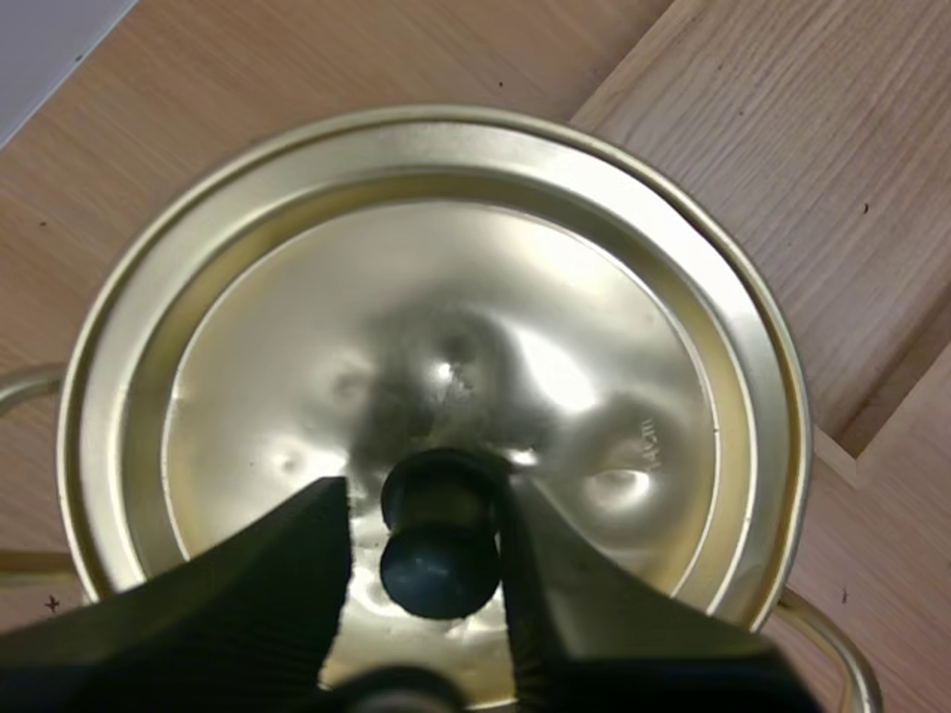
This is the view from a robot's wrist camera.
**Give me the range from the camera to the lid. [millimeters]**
It's about 126 mm away.

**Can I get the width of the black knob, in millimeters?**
My estimate is 19 mm.

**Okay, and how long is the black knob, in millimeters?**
Around 35 mm long.

